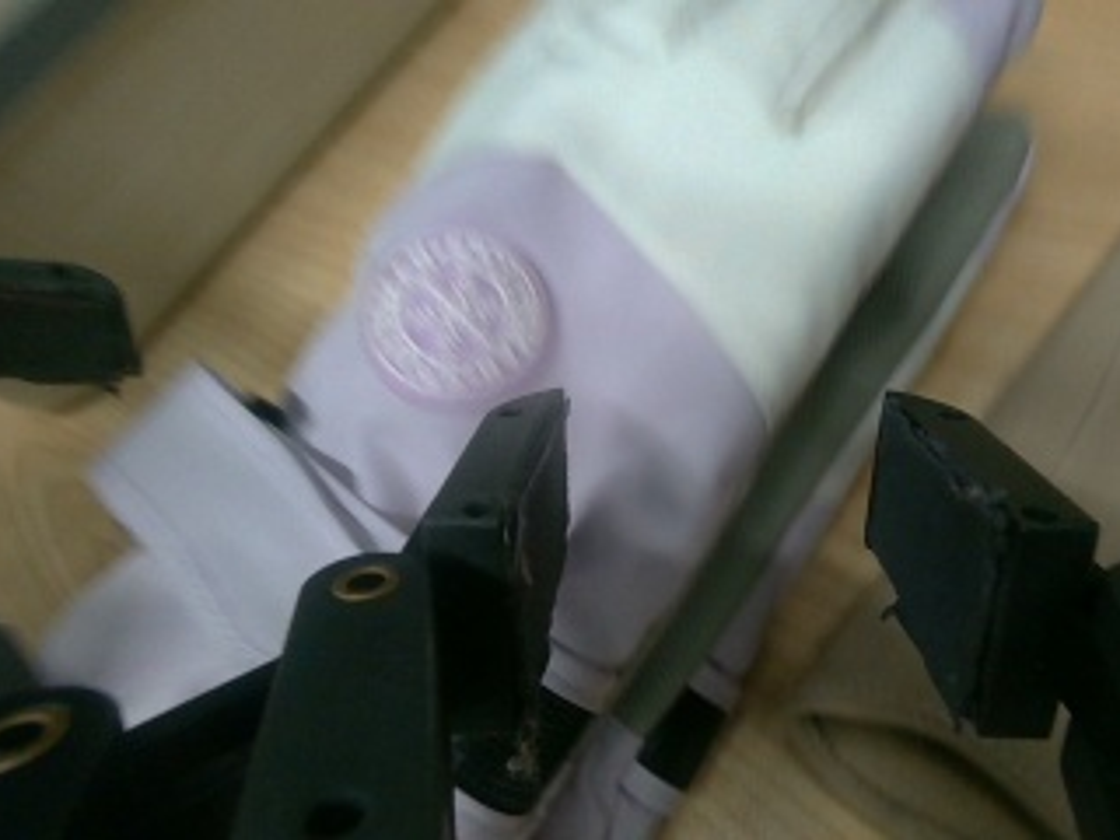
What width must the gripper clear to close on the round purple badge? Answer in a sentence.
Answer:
Measured across, the round purple badge comes to 25 millimeters.
